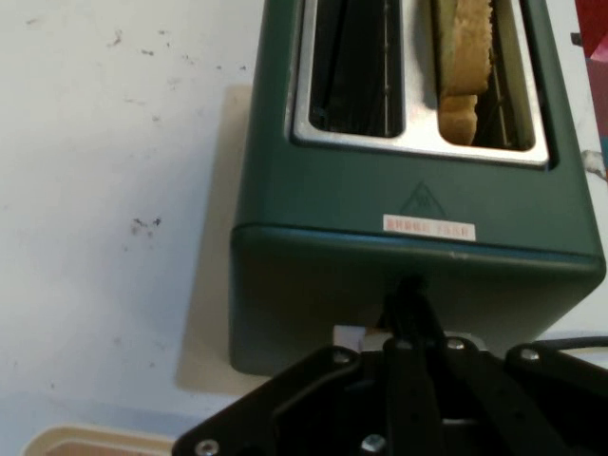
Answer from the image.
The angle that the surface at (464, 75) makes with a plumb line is 31°.
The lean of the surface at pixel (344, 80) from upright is 51°.
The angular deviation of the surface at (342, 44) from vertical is 9°.
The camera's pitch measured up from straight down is 30°.
